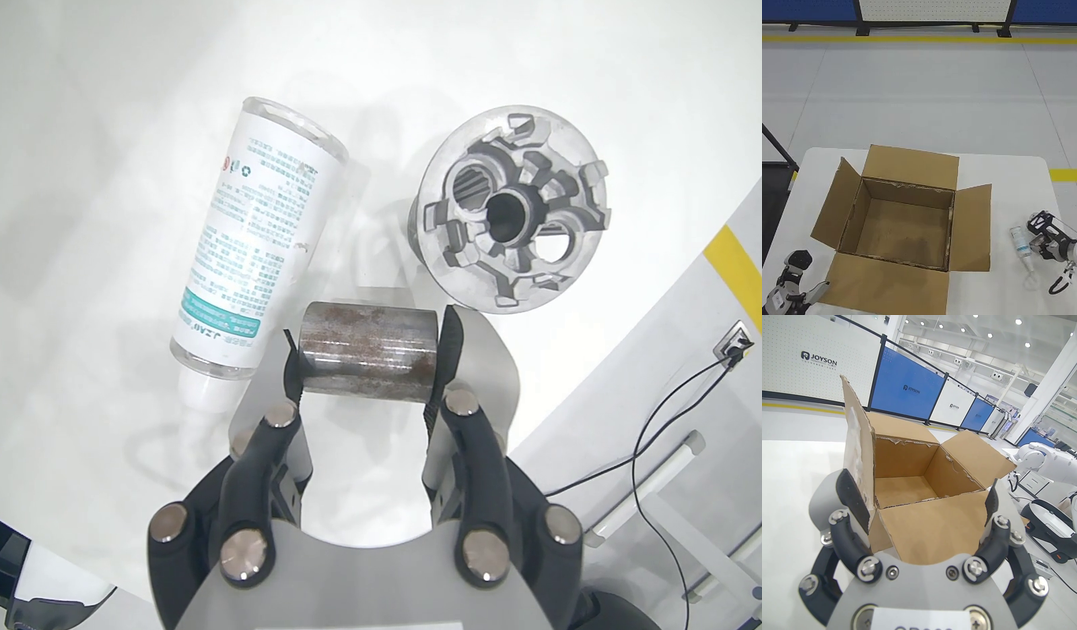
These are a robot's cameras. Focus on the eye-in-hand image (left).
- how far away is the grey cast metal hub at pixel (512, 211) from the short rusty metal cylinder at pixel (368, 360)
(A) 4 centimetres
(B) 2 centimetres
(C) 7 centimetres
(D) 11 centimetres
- C
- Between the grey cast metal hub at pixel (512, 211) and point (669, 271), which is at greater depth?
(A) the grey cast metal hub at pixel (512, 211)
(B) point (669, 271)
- B
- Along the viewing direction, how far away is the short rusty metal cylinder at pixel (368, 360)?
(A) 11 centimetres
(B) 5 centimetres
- A
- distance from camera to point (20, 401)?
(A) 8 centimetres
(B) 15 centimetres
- B
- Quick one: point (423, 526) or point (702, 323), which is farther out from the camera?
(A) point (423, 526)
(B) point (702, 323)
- B
